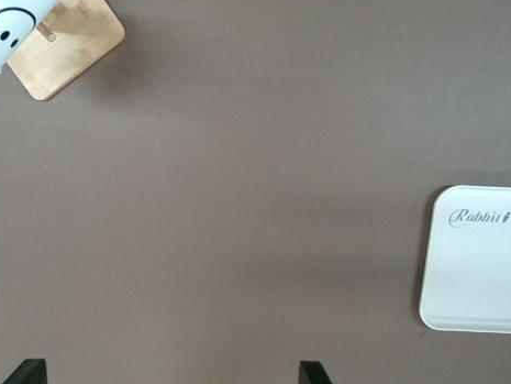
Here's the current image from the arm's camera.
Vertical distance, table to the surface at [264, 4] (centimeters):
0
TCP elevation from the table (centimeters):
47
